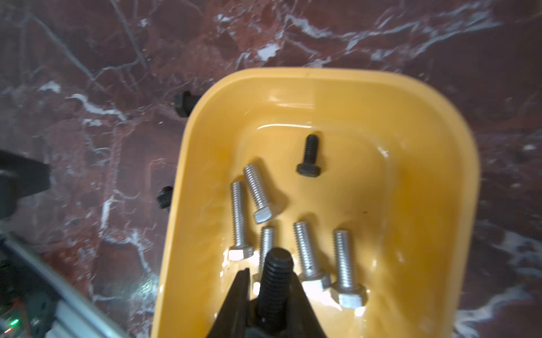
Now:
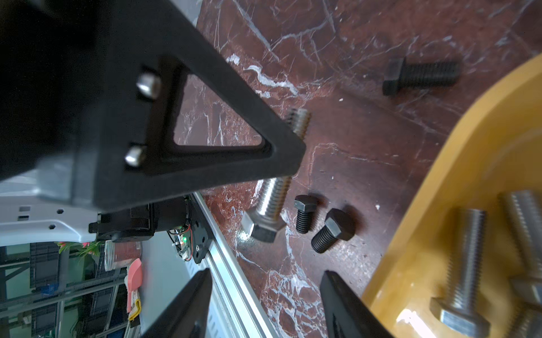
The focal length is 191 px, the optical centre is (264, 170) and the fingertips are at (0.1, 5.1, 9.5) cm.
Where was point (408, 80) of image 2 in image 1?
[190, 107]
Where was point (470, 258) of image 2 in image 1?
[237, 212]
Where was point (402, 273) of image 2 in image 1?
[213, 239]
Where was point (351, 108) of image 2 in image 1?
[169, 128]
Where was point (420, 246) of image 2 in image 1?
[218, 216]
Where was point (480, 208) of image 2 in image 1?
[238, 180]
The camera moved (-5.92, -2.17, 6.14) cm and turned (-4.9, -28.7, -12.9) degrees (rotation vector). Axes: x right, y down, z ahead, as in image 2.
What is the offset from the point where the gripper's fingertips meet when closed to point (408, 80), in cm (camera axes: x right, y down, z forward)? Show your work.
Same point in image 1: (190, 107)
Lens distortion: small
Corrected for the turn = (190, 107) rotated by (4.9, 28.7, 12.9) degrees = (305, 87)
Parallax in x = 305 - 408 = -103 px
Pixels from centre = 305 - 264 = 41 px
Depth = (focal length * move right - pixels from centre * move ahead) / parallax = (191 * (-5.92) - 41 * 6.14) / (-103) = (-1130.72 - 251.74) / (-103) = -1382.46 / (-103) = 13.4 cm
Right of the camera ≈ 10.2 cm
Down from the camera ≈ -5.9 cm
From the fingertips = (right, down, depth) - fingertips = (10.2, -5.9, 13.4) - (0.1, 5.1, 9.5) = (10.1, -11.0, 3.9) cm
Between the fingers? no
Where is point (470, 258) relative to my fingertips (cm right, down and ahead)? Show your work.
Same point in image 1: (237, 212)
Lens distortion: small
Corrected for the turn = (237, 212) rotated by (4.9, 28.7, 12.9) degrees = (327, 200)
Parallax in x = 327 - 470 = -143 px
Pixels from centre = 327 - 264 = 63 px
Depth = (focal length * move right - pixels from centre * move ahead) / parallax = (191 * (-5.92) - 63 * 6.14) / (-143) = (-1130.72 - 386.82) / (-143) = -1517.54 / (-143) = 10.6 cm
Right of the camera ≈ 11.5 cm
Down from the camera ≈ 4.6 cm
From the fingertips = (right, down, depth) - fingertips = (11.5, 4.6, 10.6) - (0.1, 5.1, 9.5) = (11.4, -0.5, 1.1) cm
Between the fingers? no
